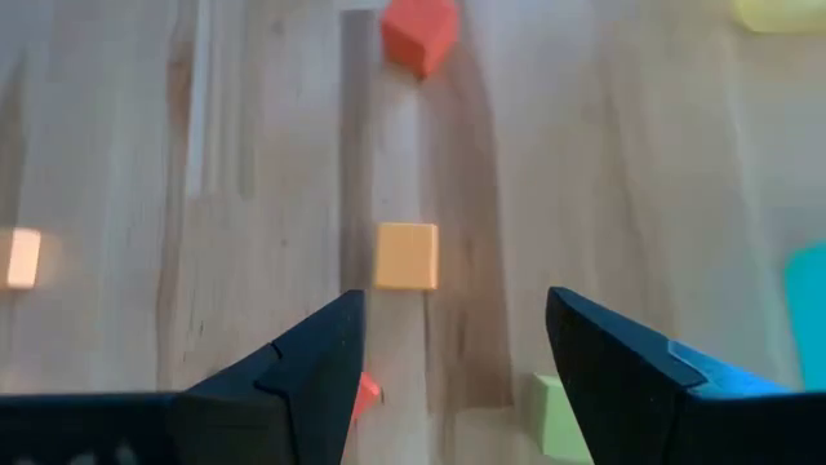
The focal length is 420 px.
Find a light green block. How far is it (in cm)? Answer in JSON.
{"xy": [558, 434], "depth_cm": 18.0}
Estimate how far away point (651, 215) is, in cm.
22.8
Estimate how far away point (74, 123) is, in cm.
24.4
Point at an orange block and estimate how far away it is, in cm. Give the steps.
Location: (420, 21)
Edges: (383, 39), (456, 39)
Apparent span = 456 - 383 = 73 px
Actual span ~ 4.2 cm
Distance from the camera = focal length * actual span / apparent span = 420 * 4.2 / 73 = 24.2 cm
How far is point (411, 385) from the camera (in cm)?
21.3
